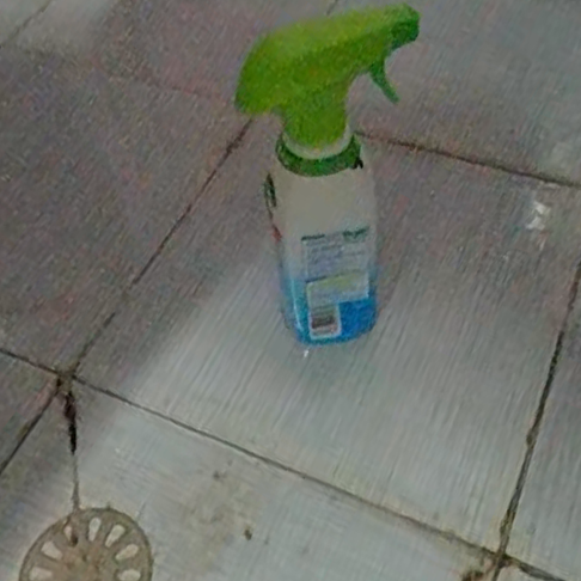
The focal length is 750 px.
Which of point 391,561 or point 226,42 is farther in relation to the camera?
point 226,42

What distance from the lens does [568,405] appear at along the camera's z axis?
49.0 cm

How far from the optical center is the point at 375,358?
53.5cm

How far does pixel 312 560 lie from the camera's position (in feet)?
1.470

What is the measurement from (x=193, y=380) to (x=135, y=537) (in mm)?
108

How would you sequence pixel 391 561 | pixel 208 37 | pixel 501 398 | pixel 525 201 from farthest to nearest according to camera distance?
pixel 208 37, pixel 525 201, pixel 501 398, pixel 391 561

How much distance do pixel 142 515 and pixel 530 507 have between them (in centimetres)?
23.1

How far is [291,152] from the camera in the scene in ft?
1.331

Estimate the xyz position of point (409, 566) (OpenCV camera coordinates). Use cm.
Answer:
(6.8, 15.6, 44.0)

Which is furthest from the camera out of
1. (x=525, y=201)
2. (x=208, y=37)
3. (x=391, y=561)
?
(x=208, y=37)

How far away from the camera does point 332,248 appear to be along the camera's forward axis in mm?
448

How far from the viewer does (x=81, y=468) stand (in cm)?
48.6

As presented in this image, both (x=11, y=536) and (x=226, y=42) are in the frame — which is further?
(x=226, y=42)

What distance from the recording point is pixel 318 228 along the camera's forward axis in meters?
0.435

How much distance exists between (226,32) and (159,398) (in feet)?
1.982

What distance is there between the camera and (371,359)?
535 mm

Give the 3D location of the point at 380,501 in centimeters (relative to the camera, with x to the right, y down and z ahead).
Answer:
(5.4, 12.7, 46.5)

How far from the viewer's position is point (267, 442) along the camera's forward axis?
49.1cm

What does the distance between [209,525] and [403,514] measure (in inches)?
4.58

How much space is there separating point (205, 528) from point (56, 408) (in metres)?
0.136

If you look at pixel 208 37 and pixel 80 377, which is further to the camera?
pixel 208 37

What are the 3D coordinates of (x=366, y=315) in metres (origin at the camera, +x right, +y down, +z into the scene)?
(0.052, 0.016, 0.519)

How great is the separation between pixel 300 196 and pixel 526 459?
21.8cm
